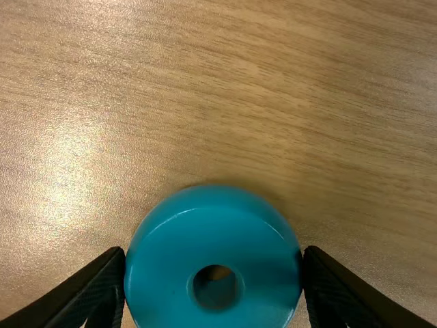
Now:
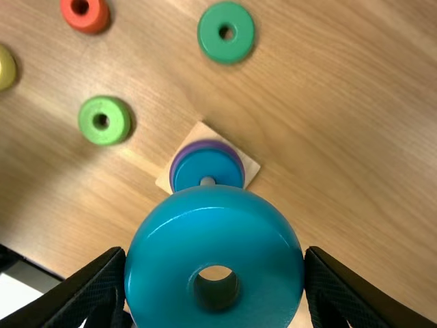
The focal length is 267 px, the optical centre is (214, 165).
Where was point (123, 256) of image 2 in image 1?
on the gripper
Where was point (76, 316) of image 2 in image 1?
on the gripper
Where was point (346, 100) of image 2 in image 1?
[182, 96]
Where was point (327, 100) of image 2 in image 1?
[124, 115]
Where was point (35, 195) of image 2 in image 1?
out of view
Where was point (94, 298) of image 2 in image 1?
on the gripper
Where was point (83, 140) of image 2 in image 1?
out of view
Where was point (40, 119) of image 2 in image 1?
out of view
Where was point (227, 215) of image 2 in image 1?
moved
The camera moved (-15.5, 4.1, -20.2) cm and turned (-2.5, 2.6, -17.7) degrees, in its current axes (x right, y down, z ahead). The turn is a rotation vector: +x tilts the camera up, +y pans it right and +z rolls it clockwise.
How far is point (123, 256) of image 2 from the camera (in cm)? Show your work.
In image 1: it moves with the camera, so can't triangulate
Depth by eye ~ 8.8 cm
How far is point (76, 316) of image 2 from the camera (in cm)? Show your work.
In image 1: it moves with the camera, so can't triangulate
Depth by eye ~ 5.4 cm
